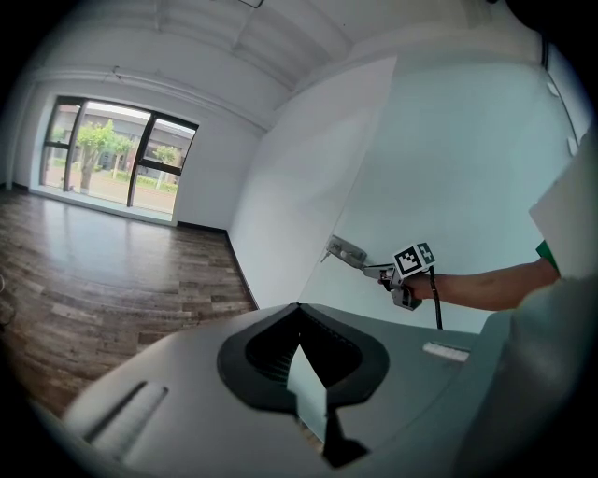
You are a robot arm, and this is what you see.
1. What's the camera-distance offset of the point at (248, 191) beyond the point at (217, 311)? A rough figure will do.
Around 3 feet.
2. Now determine: the point at (198, 156) or the point at (258, 302), which is farther from the camera?
The point at (198, 156).
3. What's the z-distance of the point at (292, 147) from the camera? A rough figure will do.
Around 4 feet.
4. Next, the distance between the point at (292, 147) and the point at (258, 281). A rough figure will do.
Around 5 feet.
5. dist the point at (248, 191) to the point at (258, 302)? A rough figure will do.
Around 5 feet.
6. Could you work out the distance between the point at (274, 125) and the point at (198, 156)? A rough figure will do.
Around 4 feet.
7. Where along the depth axis is the point at (258, 281), counting from the camera? A rough figure will do.
Around 4 feet.
